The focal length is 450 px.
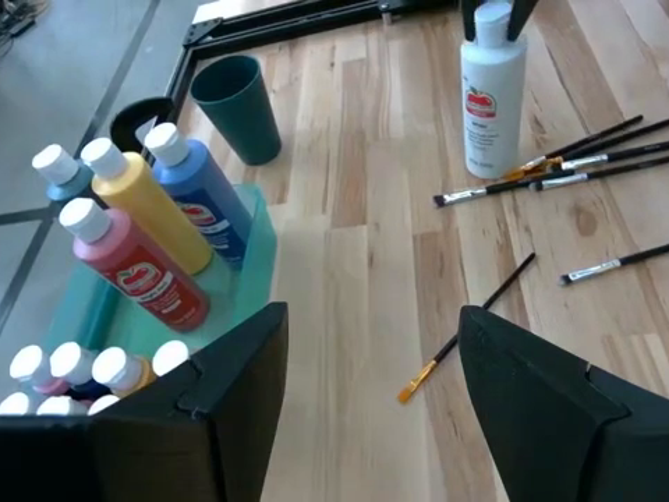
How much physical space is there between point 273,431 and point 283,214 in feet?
1.35

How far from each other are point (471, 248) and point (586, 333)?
4.58 inches

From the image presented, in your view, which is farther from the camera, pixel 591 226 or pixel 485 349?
pixel 591 226

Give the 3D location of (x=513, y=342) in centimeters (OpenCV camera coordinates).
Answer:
(3.3, 1.7, 8.3)

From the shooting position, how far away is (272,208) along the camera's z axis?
0.50 meters

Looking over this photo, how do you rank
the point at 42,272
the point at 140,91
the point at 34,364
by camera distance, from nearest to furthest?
the point at 34,364 < the point at 42,272 < the point at 140,91

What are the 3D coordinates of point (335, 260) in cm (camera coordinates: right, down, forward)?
(0.0, 0.9, 44.3)

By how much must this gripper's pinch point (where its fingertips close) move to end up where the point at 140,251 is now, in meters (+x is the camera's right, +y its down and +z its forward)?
(-0.160, -0.019, 0.236)

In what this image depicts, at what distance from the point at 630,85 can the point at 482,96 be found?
21.8 centimetres

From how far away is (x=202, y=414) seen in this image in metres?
0.06

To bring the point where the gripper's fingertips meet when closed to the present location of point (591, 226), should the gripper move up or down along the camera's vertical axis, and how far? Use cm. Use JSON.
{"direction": "up", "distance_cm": 4.1}

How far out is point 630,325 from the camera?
13.34 inches

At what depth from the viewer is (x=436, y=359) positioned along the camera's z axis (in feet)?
1.18

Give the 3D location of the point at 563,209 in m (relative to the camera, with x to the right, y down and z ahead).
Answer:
(0.209, -0.037, 0.409)

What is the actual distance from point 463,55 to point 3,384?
1820 mm

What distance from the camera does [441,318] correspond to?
38.2 cm

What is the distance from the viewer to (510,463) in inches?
3.21

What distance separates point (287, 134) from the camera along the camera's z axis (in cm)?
56.9

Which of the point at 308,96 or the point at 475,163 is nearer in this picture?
the point at 475,163

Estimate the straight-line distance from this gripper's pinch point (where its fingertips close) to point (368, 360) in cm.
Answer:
27.8

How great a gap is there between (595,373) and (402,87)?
542mm

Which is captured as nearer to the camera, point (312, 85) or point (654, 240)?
point (654, 240)

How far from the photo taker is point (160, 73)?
247.0 centimetres

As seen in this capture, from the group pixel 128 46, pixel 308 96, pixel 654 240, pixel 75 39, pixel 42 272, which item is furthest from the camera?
pixel 75 39

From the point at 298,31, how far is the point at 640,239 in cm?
54.6

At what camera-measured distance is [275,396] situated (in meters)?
0.09

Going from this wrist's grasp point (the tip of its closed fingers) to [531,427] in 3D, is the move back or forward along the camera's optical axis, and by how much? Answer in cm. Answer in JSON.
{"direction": "back", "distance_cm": 3.5}
